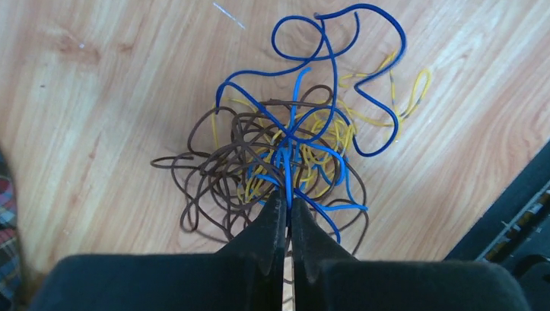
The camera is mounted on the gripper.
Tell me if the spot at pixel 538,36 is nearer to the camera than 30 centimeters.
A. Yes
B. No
A
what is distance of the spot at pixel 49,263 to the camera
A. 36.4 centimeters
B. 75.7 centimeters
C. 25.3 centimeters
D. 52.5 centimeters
C
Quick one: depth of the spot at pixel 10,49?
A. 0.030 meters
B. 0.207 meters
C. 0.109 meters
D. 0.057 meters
B
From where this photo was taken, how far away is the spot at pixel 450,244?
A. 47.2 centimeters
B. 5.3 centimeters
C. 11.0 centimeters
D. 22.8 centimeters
D
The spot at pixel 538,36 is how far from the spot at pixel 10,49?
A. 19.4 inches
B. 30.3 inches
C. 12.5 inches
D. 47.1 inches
C
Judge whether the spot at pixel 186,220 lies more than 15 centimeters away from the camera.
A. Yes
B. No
A
